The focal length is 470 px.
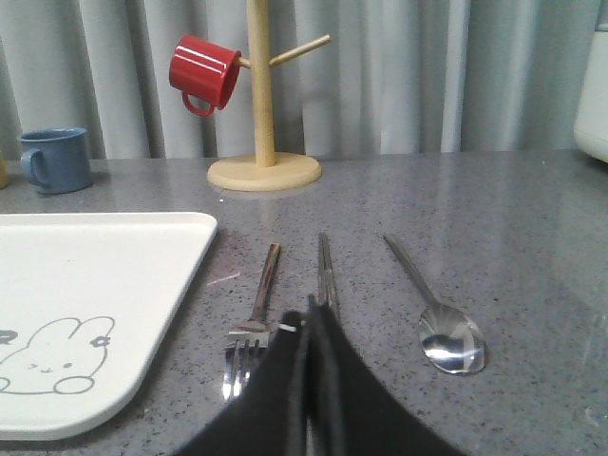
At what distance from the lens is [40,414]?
0.232m

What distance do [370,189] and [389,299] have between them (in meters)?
0.249

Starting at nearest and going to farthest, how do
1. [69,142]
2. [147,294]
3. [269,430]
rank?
[269,430] < [147,294] < [69,142]

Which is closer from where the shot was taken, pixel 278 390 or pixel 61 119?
pixel 278 390

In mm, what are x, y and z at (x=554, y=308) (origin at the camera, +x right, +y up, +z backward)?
(165, -59, -307)

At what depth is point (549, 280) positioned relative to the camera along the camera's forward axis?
0.340 m

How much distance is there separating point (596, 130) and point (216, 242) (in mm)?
470

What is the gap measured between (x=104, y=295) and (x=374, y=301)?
19.1 cm

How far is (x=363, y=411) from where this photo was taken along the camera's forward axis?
2.80 inches

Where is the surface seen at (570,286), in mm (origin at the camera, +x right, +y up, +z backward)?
(190, -49, -332)

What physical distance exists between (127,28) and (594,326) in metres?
0.641

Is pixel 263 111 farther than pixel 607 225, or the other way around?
pixel 263 111

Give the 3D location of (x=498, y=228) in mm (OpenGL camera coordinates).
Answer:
(181, -11, -433)

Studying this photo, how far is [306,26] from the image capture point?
63.7cm

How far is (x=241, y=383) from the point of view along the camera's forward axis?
0.247 meters

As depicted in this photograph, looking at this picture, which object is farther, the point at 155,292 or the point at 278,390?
the point at 155,292

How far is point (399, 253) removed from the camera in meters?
0.384

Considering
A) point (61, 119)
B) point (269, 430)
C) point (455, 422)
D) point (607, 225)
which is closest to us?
point (269, 430)

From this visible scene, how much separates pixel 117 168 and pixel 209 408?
0.516m

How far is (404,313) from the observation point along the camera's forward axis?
0.305 metres

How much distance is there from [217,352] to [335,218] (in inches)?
8.93

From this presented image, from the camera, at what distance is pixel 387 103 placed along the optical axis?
676 millimetres

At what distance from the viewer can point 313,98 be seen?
675 mm
